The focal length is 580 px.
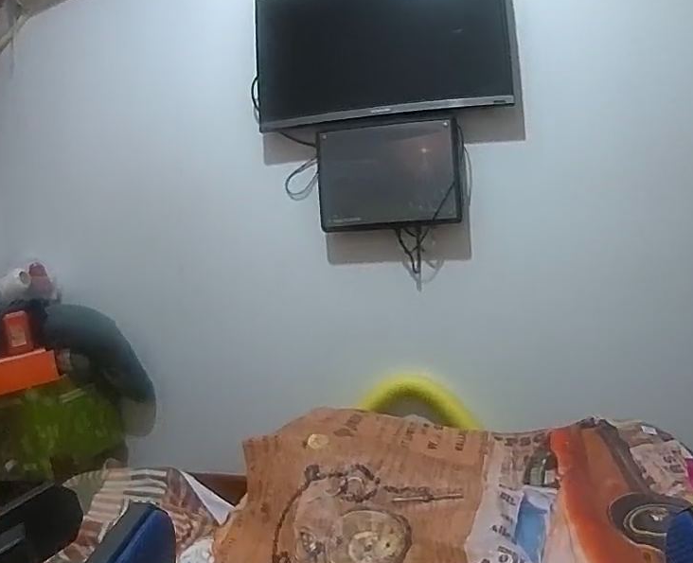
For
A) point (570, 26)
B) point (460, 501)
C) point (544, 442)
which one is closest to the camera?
point (460, 501)

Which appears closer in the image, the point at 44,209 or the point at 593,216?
the point at 593,216

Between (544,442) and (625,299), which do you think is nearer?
(544,442)

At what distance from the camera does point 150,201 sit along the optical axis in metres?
1.870

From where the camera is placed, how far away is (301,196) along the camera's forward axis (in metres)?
1.726

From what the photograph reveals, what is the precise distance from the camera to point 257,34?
5.359 feet

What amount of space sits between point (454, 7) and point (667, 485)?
1.309 m

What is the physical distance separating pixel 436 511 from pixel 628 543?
283mm

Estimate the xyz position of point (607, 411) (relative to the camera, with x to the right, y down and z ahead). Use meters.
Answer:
(0.749, 0.365, 1.537)

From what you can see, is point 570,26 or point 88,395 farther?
point 88,395

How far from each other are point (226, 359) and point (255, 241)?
387 mm

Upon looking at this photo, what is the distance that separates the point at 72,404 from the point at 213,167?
34.20 inches

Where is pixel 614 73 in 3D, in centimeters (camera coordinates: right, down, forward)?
(72.3, -60.1, 143.5)

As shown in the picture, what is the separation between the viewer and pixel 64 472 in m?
1.330

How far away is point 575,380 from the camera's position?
1.555 meters

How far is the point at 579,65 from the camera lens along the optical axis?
57.56 inches

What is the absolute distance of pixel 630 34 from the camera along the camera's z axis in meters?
1.409

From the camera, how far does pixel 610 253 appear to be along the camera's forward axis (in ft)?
4.898

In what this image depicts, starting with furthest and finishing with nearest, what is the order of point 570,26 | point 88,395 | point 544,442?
point 88,395 → point 570,26 → point 544,442

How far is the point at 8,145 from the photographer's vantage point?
2.037 m

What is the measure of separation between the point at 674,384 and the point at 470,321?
2.075 feet

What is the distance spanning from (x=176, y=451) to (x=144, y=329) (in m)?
0.440

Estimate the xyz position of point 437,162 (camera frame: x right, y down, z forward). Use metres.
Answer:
(0.238, -0.321, 1.530)
